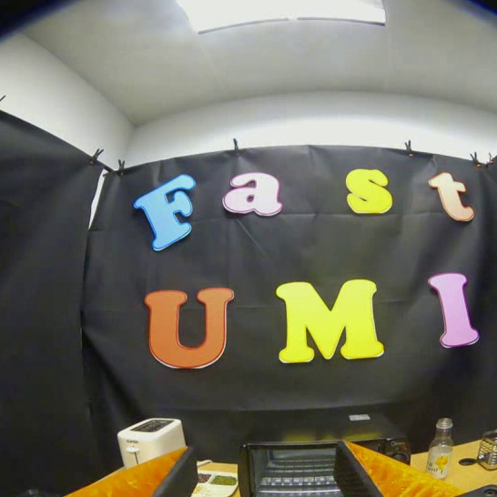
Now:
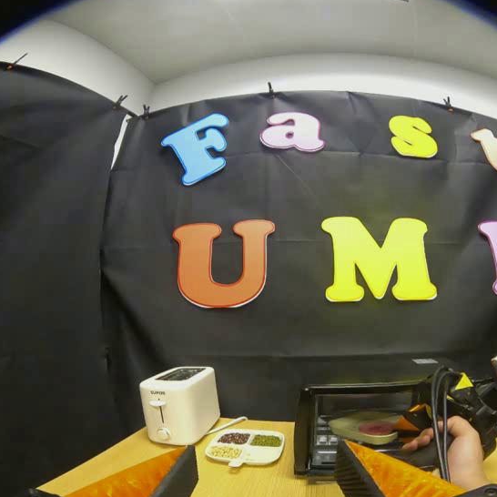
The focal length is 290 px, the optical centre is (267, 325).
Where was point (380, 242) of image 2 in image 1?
[330, 305]
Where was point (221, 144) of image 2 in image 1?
[188, 208]
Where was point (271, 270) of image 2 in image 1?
[230, 335]
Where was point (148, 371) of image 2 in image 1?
[126, 422]
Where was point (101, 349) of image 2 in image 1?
[84, 399]
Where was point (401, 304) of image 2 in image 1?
[350, 362]
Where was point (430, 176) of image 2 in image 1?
[382, 232]
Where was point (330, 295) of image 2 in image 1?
[283, 357]
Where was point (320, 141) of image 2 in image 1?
[279, 204]
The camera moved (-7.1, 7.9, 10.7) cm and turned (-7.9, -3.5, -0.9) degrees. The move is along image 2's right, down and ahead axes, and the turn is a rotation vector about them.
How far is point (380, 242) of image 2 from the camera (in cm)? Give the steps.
In image 1: (330, 305)
Lens distortion: too large to triangulate
Depth: about 77.4 cm
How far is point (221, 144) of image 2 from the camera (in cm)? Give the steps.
In image 1: (188, 208)
Lens distortion: too large to triangulate
Depth: about 82.0 cm
